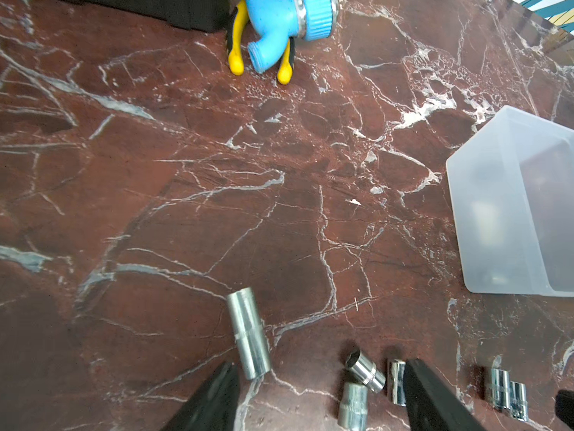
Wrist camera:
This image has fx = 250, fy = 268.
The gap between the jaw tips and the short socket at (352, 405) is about 0.089 m.
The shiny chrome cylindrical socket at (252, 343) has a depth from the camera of 0.150 m.
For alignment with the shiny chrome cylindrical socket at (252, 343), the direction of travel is left.
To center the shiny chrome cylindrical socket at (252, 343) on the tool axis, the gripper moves 0.040 m to the left and 0.037 m down.
